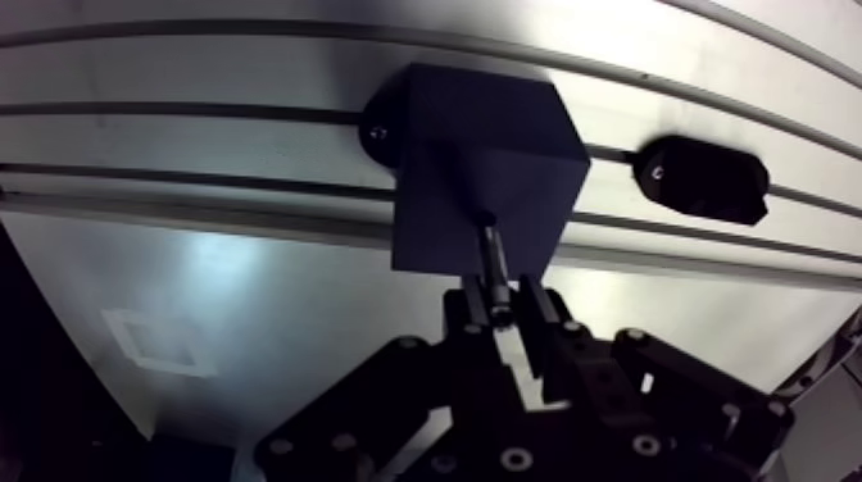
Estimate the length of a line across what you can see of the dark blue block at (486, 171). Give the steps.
Actual size ≈ 7.7 cm
Endpoints: (397, 168), (585, 176)
Apparent size = √((585 − 397)² + (176 − 168)²) = 188 px
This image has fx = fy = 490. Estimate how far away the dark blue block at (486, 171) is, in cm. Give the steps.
Depth = focal length × actual size / apparent size = 490 × 7.7 / 188 = 20.1 cm
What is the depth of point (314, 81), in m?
0.237
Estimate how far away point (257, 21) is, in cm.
21.7
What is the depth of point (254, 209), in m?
0.299
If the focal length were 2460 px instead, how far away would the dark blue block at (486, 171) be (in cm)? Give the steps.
Depth = focal length × actual size / apparent size = 2460 × 7.7 / 188 = 100.8 cm
